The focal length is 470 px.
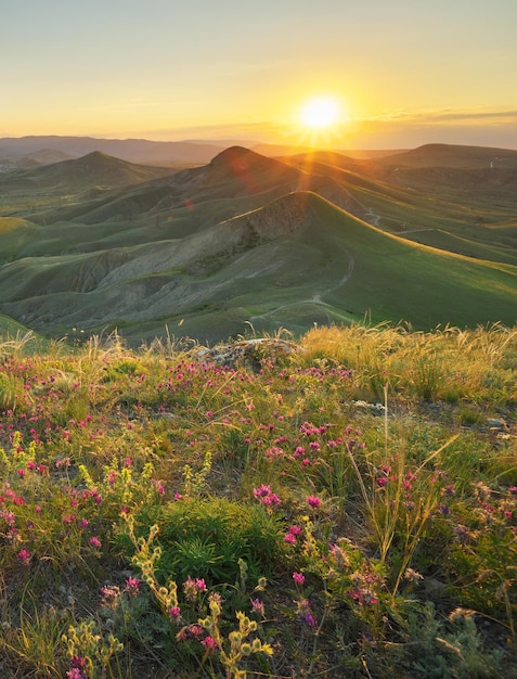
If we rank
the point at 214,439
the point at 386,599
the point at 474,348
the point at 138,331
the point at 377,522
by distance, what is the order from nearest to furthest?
the point at 386,599 < the point at 377,522 < the point at 214,439 < the point at 474,348 < the point at 138,331

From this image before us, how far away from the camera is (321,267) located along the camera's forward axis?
49.2 meters

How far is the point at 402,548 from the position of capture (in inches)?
124

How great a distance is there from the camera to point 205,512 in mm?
3186

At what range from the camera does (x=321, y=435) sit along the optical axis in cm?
458

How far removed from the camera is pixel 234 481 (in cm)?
414

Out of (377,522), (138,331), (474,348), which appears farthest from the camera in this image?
(138,331)

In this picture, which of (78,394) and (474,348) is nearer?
(78,394)

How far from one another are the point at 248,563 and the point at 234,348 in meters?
6.17

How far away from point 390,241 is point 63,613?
5676 centimetres

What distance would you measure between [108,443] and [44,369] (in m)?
3.02

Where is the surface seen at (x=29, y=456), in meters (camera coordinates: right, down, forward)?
(-1.94, 0.99, 3.96)

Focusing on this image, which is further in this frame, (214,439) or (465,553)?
(214,439)

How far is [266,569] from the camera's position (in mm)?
3033

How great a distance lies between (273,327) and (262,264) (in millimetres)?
24822

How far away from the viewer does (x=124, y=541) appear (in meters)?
3.12

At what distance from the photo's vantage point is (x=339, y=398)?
568cm

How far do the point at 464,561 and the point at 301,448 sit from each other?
1.45 meters

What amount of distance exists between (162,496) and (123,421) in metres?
1.87

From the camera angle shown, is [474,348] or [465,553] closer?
[465,553]

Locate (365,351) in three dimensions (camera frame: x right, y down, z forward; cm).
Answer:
(167, 19, 727)

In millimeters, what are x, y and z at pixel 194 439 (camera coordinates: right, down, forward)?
(-672, 1053, 4910)

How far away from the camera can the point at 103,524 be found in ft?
11.4
